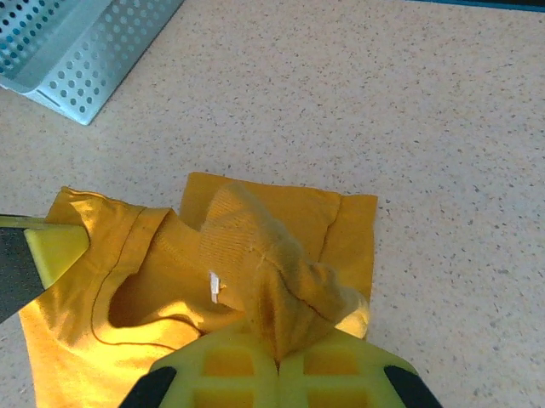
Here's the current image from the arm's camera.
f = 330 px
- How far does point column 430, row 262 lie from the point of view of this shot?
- Estimated at 0.287 meters.
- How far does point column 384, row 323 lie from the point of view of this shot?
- Estimated at 0.279 meters.
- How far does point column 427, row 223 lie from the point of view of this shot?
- Estimated at 0.299 meters.
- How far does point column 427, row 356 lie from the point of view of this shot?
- Estimated at 0.263 meters.
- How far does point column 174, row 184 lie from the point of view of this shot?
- Estimated at 0.376 meters.
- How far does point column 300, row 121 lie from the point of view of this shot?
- Estimated at 0.367 meters.
